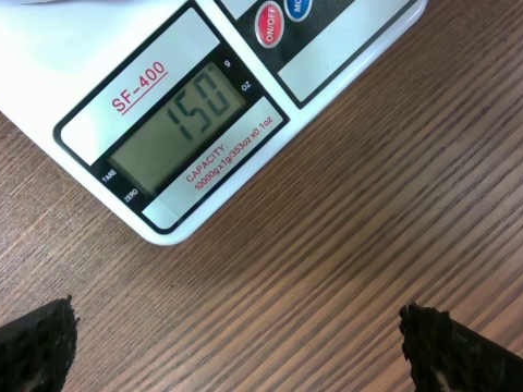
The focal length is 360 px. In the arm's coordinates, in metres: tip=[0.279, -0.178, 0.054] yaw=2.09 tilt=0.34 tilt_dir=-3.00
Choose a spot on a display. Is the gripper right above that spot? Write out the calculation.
Display: at (184, 122)
Spot straight below the gripper: (228, 249)
Error right in the image ≈ -0.018 m
Error up in the image ≈ 0.055 m
Image right, in the arm's axes = (cos(yaw), sin(yaw)) = (cos(2.09), sin(2.09)) = (-0.496, 0.868)
Image up, in the arm's axes = (-sin(yaw), cos(yaw)) = (-0.868, -0.496)
Move = error right × image right + error up × image up = -0.018 × (-0.496, 0.868) + 0.055 × (-0.868, -0.496) = (-0.039, -0.043) m
New position = tip + move = (0.279, -0.178) + (-0.039, -0.043) = (0.240, -0.221) m
Distance to move = √((-0.039)² + (-0.043)²) = 0.058 m
Lined up (within 0.02 m)? 0.058 ≥ 0.02, so no
